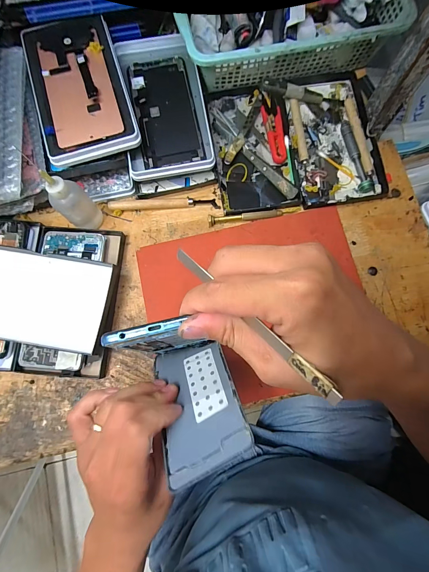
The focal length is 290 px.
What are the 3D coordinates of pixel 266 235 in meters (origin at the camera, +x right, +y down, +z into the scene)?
(0.063, -0.061, 0.355)

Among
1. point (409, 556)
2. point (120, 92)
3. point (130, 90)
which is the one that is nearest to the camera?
point (409, 556)

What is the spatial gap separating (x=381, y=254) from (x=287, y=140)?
0.183 m

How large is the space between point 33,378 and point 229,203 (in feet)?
1.010

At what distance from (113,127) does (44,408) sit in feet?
1.047

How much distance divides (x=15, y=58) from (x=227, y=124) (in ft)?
0.821

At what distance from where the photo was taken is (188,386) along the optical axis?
0.852 feet

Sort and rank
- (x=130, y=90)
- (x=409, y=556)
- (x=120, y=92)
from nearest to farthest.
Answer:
(x=409, y=556), (x=120, y=92), (x=130, y=90)

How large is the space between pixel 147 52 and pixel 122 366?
38.9 centimetres

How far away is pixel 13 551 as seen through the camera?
2.947 ft

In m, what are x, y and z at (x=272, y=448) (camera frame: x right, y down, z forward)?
(0.090, 0.251, 0.453)

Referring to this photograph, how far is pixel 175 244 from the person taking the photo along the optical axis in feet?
1.191

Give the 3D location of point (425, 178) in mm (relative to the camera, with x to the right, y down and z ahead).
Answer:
(334, -169, 463)

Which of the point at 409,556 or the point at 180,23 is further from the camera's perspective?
the point at 180,23

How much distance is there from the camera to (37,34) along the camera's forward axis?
0.335 meters

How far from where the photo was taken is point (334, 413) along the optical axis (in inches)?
16.61

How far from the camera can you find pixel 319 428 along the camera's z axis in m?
0.427

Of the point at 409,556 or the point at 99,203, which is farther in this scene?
the point at 99,203

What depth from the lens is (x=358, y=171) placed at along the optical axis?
368 millimetres

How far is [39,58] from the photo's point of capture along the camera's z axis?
1.091ft

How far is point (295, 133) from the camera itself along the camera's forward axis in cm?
37.5

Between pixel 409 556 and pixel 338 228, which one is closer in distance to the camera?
pixel 409 556

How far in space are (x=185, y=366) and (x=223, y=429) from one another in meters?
0.076
